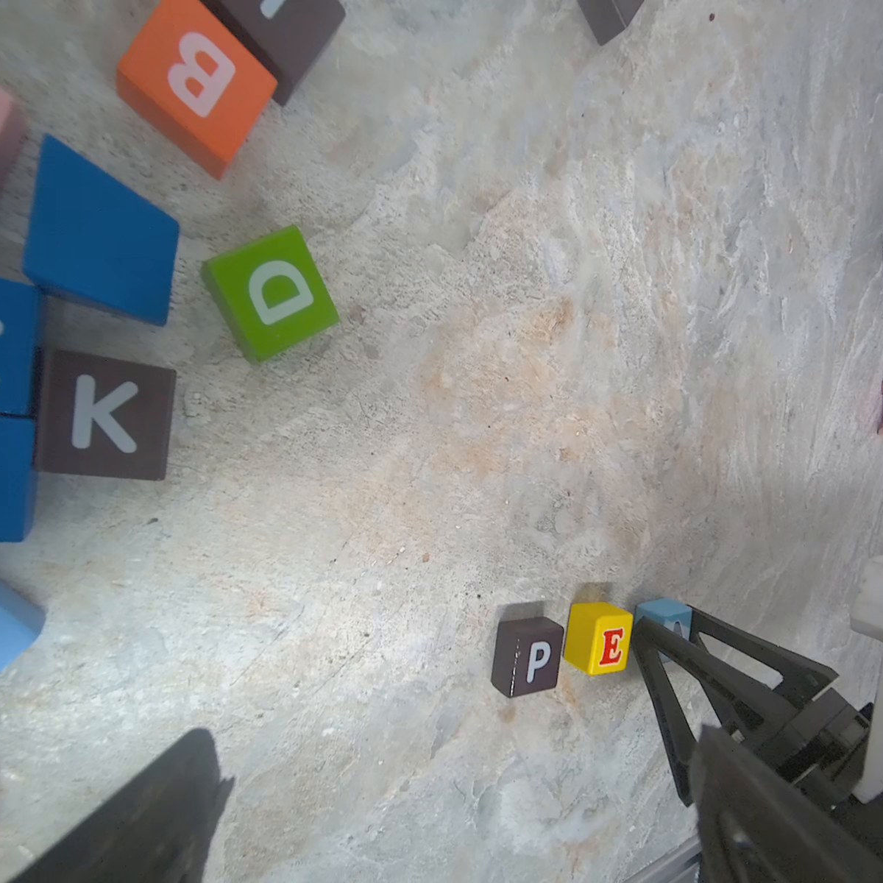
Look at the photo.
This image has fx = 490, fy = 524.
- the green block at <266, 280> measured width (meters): 0.030
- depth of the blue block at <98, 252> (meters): 0.123
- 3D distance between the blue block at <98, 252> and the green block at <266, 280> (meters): 0.040
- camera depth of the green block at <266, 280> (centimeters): 14.5
